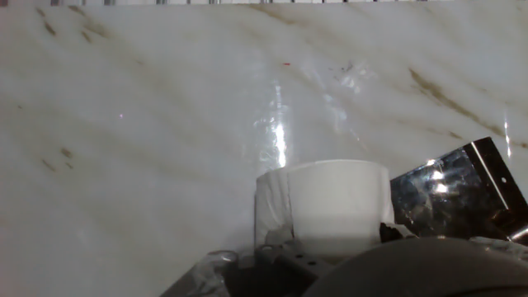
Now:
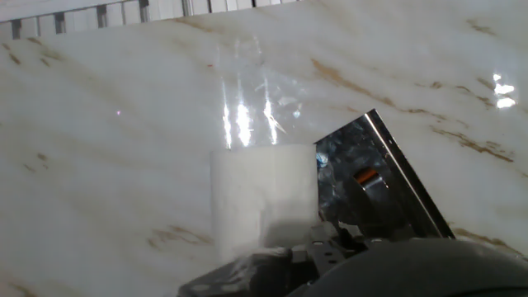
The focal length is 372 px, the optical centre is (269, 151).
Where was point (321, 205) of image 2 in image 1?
hidden
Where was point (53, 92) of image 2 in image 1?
[91, 74]
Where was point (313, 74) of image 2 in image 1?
[411, 88]
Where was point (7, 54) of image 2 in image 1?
[40, 21]
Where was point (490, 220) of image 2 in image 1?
out of view
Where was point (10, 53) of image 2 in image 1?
[45, 20]
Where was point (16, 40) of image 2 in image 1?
[54, 6]
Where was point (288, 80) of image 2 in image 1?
[379, 91]
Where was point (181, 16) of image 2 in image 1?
[257, 2]
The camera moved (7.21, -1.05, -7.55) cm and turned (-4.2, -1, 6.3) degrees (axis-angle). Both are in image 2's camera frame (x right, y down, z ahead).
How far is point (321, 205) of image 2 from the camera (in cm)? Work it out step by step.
In image 1: hidden, so can't triangulate
Depth ≈ 37.8 cm
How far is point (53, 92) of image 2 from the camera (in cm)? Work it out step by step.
In image 1: (91, 74)
Lens distortion: small
Without the rotation = (91, 74) rotated by (4.2, 1, -6.3) degrees = (87, 66)
Shift in x = 87 - 53 = 34 px
Pixels from centre = 87 - 269 = -182 px
Depth = (focal length * move right - pixels from centre * move ahead) / shift = (372 * 7.21 - (-182) * (-7.55)) / 34 = (2682.12 - 1374.1) / 34 = 1308.02 / 34 = 38.5 cm
